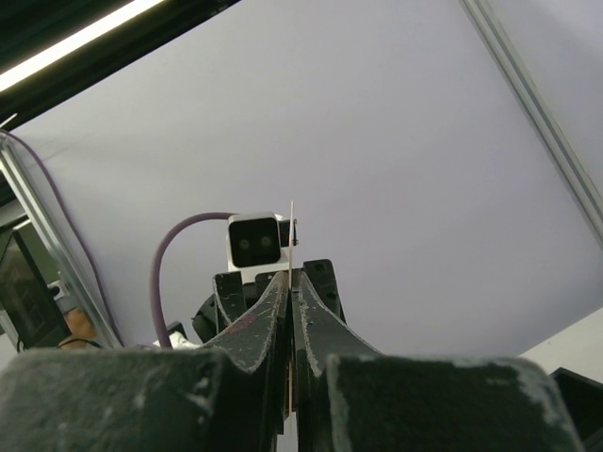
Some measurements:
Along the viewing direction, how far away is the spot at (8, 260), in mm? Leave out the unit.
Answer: 705
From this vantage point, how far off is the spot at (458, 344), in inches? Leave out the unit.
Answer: 31.5
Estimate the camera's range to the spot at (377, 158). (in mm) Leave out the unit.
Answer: 791
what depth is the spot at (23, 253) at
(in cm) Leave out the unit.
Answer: 68.1
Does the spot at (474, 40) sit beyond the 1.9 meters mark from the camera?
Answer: No
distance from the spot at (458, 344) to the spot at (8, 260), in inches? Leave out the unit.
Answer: 36.7
